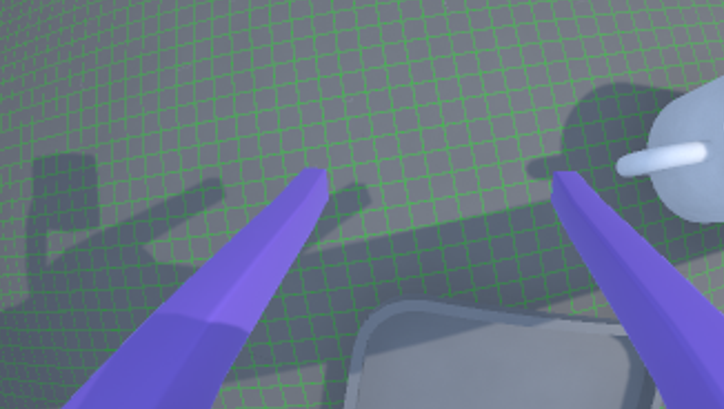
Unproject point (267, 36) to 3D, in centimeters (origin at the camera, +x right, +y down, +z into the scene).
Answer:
(-5.7, -9.4, 26.1)

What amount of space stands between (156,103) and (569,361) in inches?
10.94

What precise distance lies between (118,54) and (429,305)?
0.796 ft

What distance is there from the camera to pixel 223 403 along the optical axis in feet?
0.85

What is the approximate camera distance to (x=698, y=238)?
22.6 cm

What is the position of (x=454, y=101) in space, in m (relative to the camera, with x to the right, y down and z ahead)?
(0.049, -0.055, 0.246)

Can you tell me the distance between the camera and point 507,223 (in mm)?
241

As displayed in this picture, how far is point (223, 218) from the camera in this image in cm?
26.1

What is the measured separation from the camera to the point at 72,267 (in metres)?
0.27

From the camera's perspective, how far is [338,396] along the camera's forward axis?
0.25 metres

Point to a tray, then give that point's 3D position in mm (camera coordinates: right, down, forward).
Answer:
(491, 407), at (65, 112, 237)

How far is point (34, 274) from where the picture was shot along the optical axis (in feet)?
0.91

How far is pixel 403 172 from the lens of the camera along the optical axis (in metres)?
0.25
